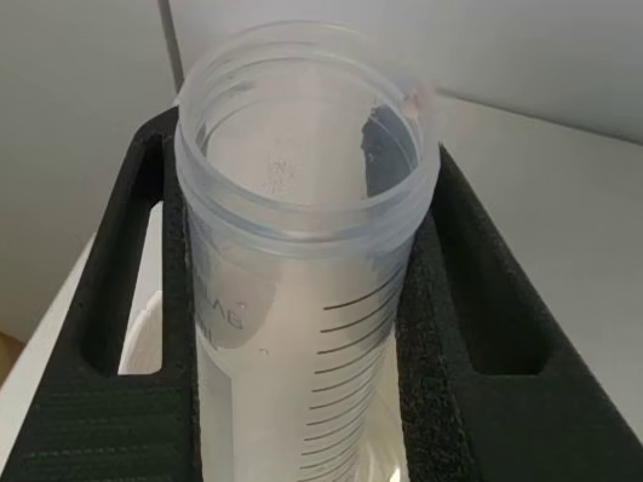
[request] Is pixel (28, 264) less than 40 centimetres out from the lens? Format: JSON
[reply] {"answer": false}
[request] Pixel (118, 158) — depth (cm)? Format: JSON
[reply] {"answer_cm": 50.4}
[request] If I'm looking through this camera, how far away is pixel (587, 160) (cm)? Format: JSON
[reply] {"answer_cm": 31.9}
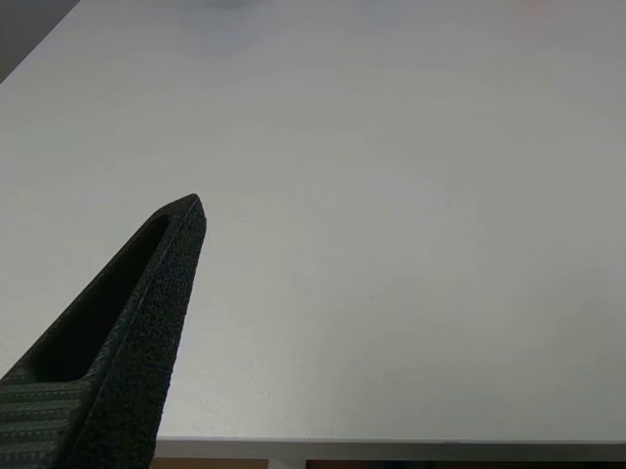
[request] Is pixel (37, 57) less than 30 centimetres out from the lens? Format: JSON
[reply] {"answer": false}
[request] Pixel (116, 155) — depth (cm)? Format: JSON
[reply] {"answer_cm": 35.2}
[request] If I'm looking through this camera, how far away is pixel (592, 162) (cm)? Format: JSON
[reply] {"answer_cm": 30.8}
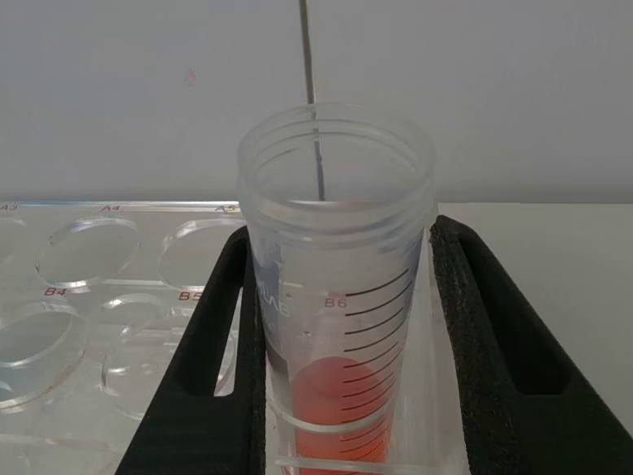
[request] Is pixel (251, 95) less than 14 centimetres out from the lens? Format: JSON
[reply] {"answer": false}
[request] Pixel (546, 154) — depth (cm)? Format: JSON
[reply] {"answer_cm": 26.4}
[request] If I'm looking through this camera, how far away is pixel (40, 157) (cm)? Format: JSON
[reply] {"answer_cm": 29.4}
